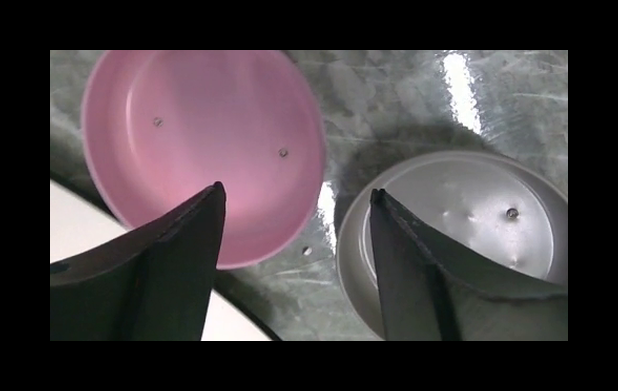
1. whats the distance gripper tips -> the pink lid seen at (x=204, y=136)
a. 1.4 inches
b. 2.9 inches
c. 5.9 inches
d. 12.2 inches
b. 2.9 inches
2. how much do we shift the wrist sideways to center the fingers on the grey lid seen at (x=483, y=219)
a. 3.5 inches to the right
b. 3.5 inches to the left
a. 3.5 inches to the right
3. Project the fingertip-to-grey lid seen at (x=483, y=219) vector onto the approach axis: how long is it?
0.8 inches.
